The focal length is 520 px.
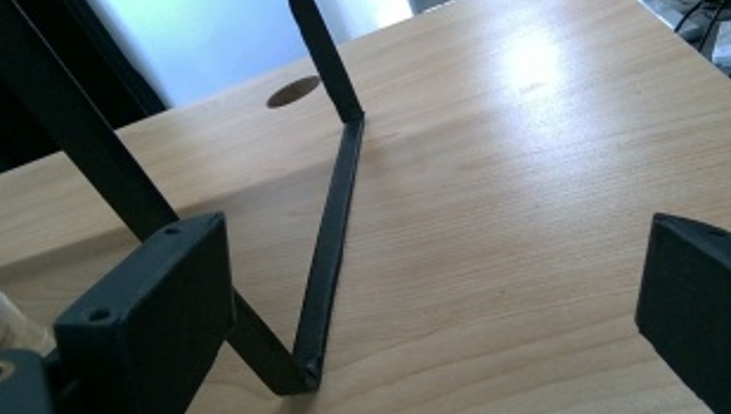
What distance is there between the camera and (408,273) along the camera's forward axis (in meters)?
0.197

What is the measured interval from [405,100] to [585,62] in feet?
0.349

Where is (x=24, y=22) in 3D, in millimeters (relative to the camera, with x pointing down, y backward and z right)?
(-36, -102, -66)

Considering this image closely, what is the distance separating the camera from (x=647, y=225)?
16.9 centimetres

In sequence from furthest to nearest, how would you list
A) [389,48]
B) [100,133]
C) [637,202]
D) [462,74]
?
[389,48], [462,74], [637,202], [100,133]

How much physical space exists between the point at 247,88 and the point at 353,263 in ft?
1.031

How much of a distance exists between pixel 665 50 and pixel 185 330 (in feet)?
0.857

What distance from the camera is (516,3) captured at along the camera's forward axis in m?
0.379

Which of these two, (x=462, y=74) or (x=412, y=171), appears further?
(x=462, y=74)

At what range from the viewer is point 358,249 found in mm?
220

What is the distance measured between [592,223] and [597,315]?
0.041 metres

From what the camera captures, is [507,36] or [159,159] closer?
[507,36]

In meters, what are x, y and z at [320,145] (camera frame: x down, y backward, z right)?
(-0.038, -0.320, -0.027)

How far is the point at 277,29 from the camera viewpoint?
69.45 inches

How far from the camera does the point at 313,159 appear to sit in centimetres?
30.8

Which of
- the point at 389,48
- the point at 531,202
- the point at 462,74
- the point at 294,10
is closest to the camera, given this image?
the point at 531,202

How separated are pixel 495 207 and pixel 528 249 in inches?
1.19

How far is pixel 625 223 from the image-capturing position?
174 mm

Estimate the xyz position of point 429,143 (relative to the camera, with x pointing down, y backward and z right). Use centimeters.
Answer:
(-3.3, -26.8, 3.4)

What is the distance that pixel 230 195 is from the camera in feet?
1.031

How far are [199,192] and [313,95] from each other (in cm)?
11.7

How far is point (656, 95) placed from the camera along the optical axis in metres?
0.222

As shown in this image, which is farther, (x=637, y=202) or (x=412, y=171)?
(x=412, y=171)
